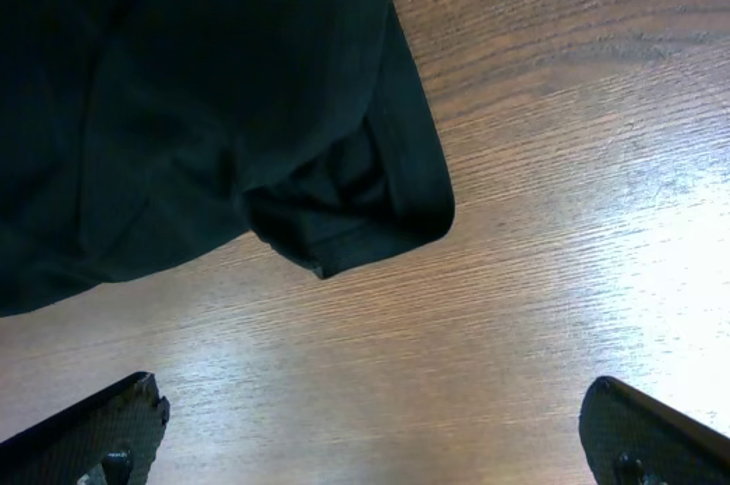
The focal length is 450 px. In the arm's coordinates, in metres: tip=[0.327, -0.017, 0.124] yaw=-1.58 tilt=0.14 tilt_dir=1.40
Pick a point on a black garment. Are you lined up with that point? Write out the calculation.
Black garment: at (166, 116)
Going straight down, the gripper lands at: (409, 202)
Gap right in the image ≈ -0.113 m
Gap up in the image ≈ 0.036 m
Image right, in the arm's axes = (cos(yaw), sin(yaw)) = (cos(-1.58), sin(-1.58)) = (-0.009, -1.000)
Image up, in the arm's axes = (-sin(yaw), cos(yaw)) = (1.000, -0.009)
Move = gap right × image right + gap up × image up = -0.113 × (-0.009, -1.000) + 0.036 × (1.000, -0.009) = (0.037, 0.113) m
New position = tip + move = (0.327, -0.017) + (0.037, 0.113) = (0.364, 0.096) m
Length of the move = √(0.037² + 0.113²) = 0.119 m
Lined up (within 0.02 m)? 0.119 ≥ 0.02, so no
